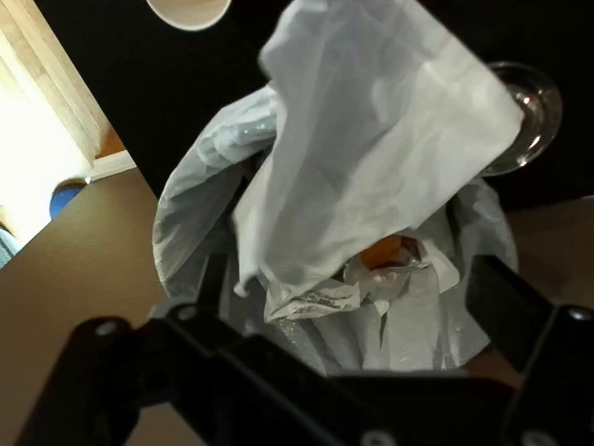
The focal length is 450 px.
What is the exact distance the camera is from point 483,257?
159mm

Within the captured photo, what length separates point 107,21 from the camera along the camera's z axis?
0.543 m

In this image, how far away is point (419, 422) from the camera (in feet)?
0.280

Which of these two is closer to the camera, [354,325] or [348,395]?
[348,395]

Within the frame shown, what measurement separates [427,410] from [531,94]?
0.477 meters

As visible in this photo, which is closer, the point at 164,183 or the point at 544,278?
the point at 544,278

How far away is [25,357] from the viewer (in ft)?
2.242

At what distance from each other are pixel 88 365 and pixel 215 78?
20.52 inches

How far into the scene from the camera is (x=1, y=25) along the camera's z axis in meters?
1.364

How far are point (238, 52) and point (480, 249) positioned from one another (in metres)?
0.351

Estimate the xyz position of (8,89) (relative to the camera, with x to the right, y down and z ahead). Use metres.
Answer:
(-0.995, -0.461, 1.494)

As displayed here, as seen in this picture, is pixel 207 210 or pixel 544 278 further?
pixel 544 278

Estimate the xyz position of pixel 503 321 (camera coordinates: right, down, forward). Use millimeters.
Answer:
(62, 30, 142)

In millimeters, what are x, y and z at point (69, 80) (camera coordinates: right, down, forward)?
(-749, -468, 1442)

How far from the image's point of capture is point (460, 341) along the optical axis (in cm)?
39.5

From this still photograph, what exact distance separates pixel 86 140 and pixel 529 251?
147.7cm

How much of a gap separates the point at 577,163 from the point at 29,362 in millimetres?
793

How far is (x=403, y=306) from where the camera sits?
44.5 cm

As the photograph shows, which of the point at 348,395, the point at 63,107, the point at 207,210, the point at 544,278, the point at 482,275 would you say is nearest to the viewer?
the point at 348,395

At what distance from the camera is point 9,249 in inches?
77.71

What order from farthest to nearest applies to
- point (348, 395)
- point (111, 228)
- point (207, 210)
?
point (111, 228) → point (207, 210) → point (348, 395)

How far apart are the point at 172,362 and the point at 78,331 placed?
24 mm

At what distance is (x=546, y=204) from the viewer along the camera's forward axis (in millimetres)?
577
